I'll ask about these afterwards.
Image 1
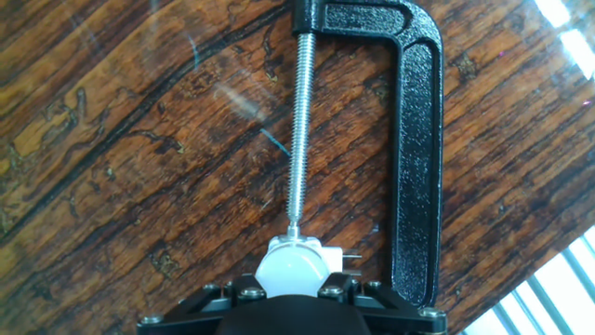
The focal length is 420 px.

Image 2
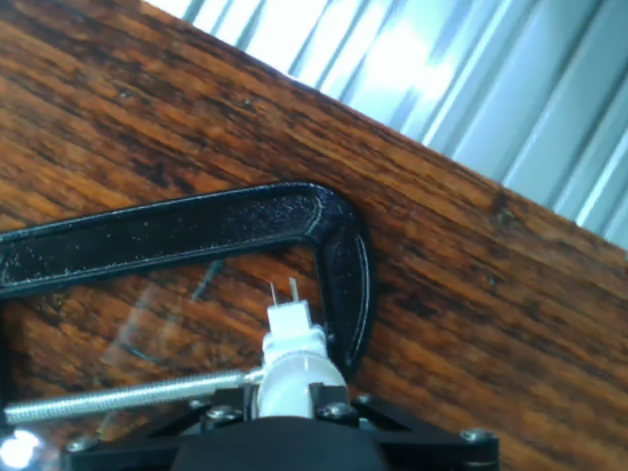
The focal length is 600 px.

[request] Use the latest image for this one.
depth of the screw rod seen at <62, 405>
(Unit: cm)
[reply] 40cm.
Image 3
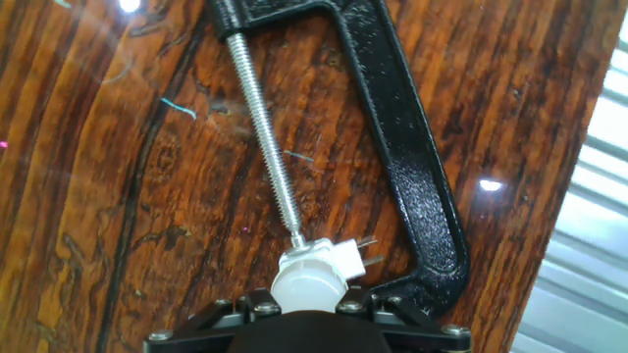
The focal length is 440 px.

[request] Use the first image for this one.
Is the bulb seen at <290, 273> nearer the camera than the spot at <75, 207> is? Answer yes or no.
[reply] Yes.
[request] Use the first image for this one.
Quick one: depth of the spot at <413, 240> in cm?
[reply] 36cm.
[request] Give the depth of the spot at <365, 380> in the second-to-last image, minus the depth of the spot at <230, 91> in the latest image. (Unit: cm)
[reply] 6cm.
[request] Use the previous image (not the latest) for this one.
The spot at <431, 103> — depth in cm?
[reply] 42cm.
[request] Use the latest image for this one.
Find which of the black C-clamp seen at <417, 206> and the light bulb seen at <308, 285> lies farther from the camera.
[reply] The black C-clamp.
